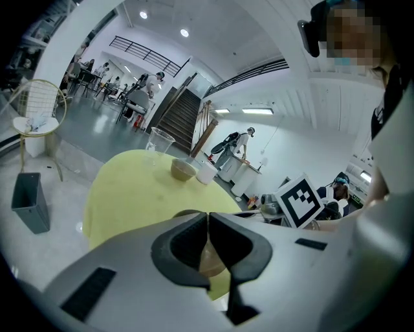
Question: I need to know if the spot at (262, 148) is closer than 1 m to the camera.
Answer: no

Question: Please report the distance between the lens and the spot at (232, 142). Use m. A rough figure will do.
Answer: 2.47 m

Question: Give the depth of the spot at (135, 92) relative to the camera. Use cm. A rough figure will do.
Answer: 131 cm

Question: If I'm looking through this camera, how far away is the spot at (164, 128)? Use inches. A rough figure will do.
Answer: 103 in

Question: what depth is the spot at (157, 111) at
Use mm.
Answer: 2024 mm

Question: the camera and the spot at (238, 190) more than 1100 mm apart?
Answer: yes

